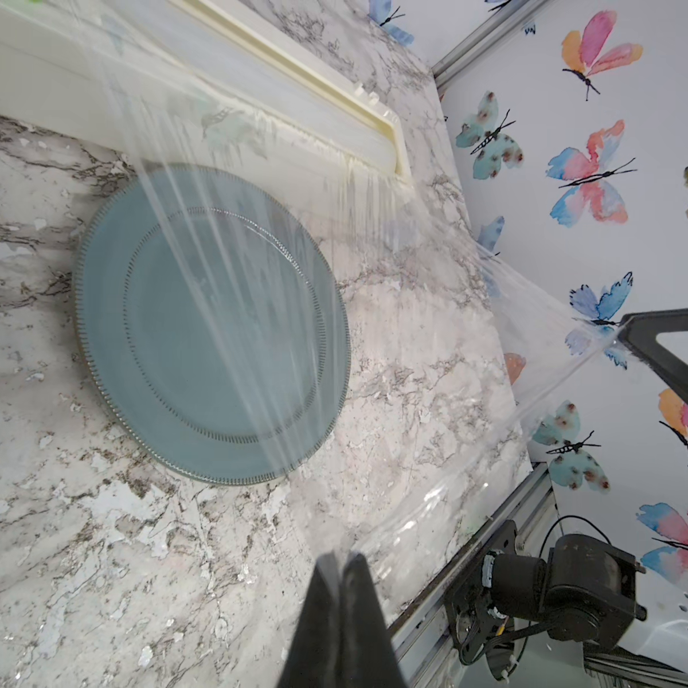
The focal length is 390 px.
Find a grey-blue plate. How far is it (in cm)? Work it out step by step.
Position in the image: (156, 334)
Edge pixels: (112, 196), (312, 455)
Size in pixels = sqrt((312 - 112)**2 + (455 - 196)**2) = 327 px
True size ~ 23.3 cm
Depth = focal length * true size / size in pixels = 390 * 23.3 / 327 = 27.8 cm
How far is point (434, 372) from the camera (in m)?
0.512
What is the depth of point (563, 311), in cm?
68.3
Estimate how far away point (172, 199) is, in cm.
28.4
